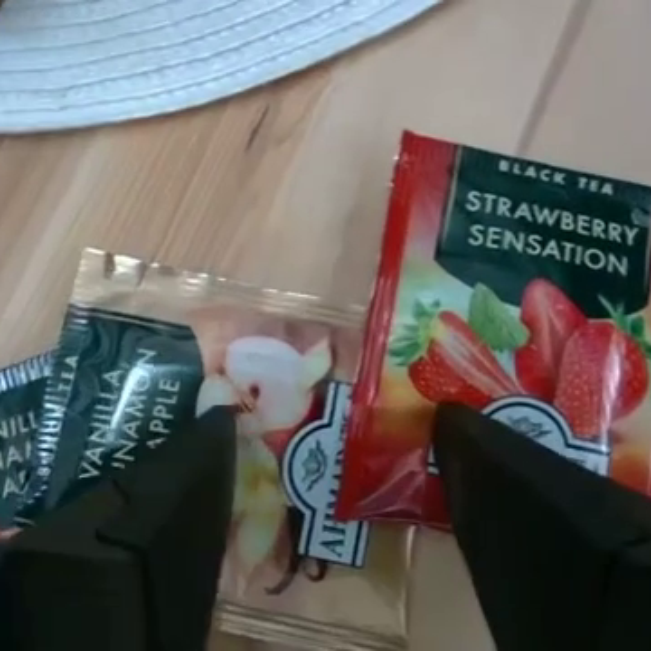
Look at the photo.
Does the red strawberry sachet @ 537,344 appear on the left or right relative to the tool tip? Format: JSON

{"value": "right"}

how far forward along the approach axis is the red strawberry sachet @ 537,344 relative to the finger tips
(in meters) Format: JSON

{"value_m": 0.007}

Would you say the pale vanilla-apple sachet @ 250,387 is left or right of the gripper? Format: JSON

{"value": "left"}

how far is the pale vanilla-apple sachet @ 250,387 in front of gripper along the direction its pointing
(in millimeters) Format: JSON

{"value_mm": 8}

